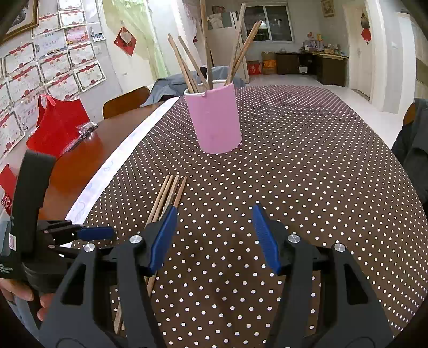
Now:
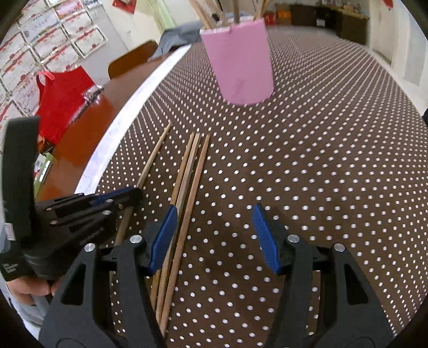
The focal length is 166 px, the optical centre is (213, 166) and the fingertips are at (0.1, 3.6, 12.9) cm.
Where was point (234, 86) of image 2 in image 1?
[208, 138]
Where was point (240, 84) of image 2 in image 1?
[212, 138]
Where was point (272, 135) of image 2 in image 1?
[235, 177]
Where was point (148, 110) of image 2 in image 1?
[138, 153]
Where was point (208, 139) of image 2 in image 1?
[185, 180]
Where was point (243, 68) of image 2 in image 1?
[214, 124]
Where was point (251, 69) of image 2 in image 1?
[221, 124]
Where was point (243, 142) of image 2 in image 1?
[212, 182]
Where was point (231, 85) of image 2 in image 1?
[206, 138]
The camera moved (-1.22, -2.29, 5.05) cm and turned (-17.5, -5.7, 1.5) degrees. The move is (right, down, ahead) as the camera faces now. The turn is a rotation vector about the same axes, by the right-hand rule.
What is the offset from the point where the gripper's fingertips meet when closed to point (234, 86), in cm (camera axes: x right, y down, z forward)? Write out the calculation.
Same point in image 1: (208, 138)
Lens distortion: too large to triangulate
Depth by eye ≈ 19.7 cm
Right of the camera ≈ 2.6 cm
Down from the camera ≈ -10.4 cm
Offset = (right, down, depth) − fingertips = (2.6, -10.4, 19.7) − (0.1, 3.6, 12.9) = (2.5, -14.0, 6.8) cm
Is that point where the fingertips would close? no
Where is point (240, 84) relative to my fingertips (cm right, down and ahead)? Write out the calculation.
Same point in image 1: (212, 138)
Lens distortion: too large to triangulate
Depth by eye ≈ 19.1 cm
Right of the camera ≈ 3.3 cm
Down from the camera ≈ -10.4 cm
Offset = (right, down, depth) − fingertips = (3.3, -10.4, 19.1) − (0.1, 3.6, 12.9) = (3.2, -14.0, 6.2) cm
Is that point where the fingertips would close? no
